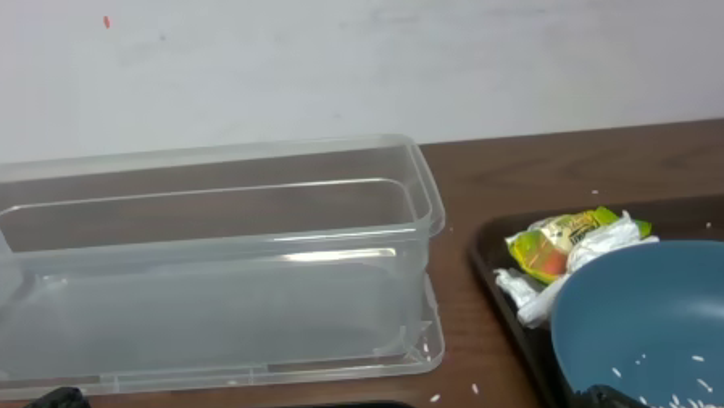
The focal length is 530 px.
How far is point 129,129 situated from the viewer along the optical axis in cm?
57.9

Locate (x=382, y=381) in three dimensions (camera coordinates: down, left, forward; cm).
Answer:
(10.7, -1.2, 31.1)

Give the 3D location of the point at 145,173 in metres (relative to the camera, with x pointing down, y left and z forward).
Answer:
(-0.022, 0.157, 0.371)

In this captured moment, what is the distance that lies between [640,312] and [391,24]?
0.37 meters

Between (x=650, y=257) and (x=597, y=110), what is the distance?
34.7 centimetres

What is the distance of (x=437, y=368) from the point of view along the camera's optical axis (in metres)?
0.32

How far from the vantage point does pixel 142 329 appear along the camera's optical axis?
0.973 ft

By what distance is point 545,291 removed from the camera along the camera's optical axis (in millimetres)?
332

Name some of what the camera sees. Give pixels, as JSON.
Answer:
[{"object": "clear tub", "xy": [181, 262]}]

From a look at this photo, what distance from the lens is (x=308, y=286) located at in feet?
0.94

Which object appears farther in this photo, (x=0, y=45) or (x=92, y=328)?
(x=0, y=45)

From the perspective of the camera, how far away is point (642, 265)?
0.33 metres

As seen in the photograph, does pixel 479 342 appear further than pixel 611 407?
Yes

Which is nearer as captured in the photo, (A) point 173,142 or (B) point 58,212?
(B) point 58,212

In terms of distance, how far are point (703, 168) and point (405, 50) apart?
322 millimetres

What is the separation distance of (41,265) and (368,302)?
176mm

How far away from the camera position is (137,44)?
0.54 meters

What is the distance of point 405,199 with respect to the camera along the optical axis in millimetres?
344
